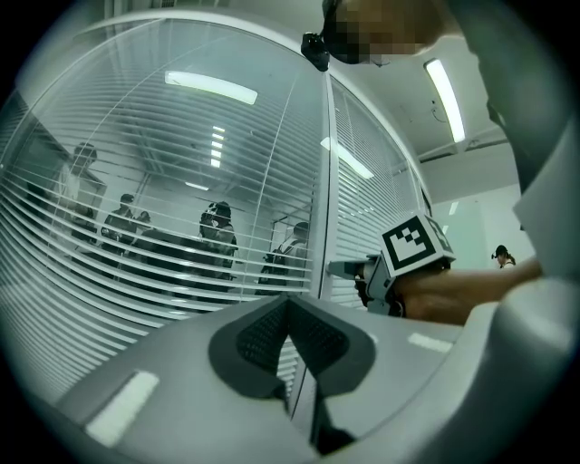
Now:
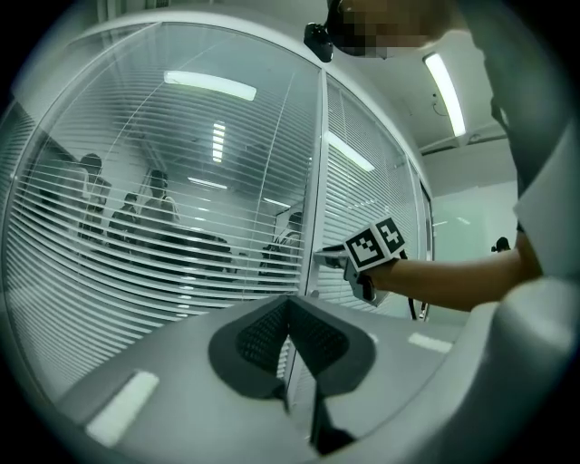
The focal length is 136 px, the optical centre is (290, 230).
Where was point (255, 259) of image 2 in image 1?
[255, 276]
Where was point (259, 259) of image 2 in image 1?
[261, 276]
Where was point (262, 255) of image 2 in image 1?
[264, 270]
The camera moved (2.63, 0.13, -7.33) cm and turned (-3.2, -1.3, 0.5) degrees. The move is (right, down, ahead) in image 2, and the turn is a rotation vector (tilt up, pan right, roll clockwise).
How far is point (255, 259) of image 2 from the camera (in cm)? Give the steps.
Match in image 1: (255, 276)
Lens distortion: small
Corrected for the turn = (255, 276) rotated by (3.2, 1.3, -0.5) degrees = (259, 268)
Disparity in y = 268 − 259 = 9 px, too small to triangulate
Depth ≈ 31.5 cm
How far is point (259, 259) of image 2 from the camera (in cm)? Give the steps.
Match in image 1: (261, 276)
Lens distortion: small
Corrected for the turn = (261, 276) rotated by (3.2, 1.3, -0.5) degrees = (265, 268)
Disparity in y = 268 − 259 = 9 px, too small to triangulate
Depth ≈ 32.2 cm
